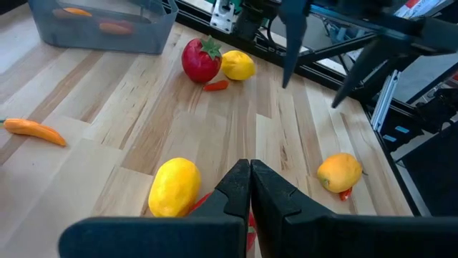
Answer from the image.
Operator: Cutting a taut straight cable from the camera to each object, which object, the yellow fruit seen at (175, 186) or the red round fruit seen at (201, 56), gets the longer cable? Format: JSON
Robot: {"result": "the red round fruit"}
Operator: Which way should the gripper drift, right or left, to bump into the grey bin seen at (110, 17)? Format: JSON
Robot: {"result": "left"}
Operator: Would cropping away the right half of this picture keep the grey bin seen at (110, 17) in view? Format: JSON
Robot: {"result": "yes"}
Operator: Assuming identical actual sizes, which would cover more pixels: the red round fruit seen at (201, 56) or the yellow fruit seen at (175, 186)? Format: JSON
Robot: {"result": "the yellow fruit"}
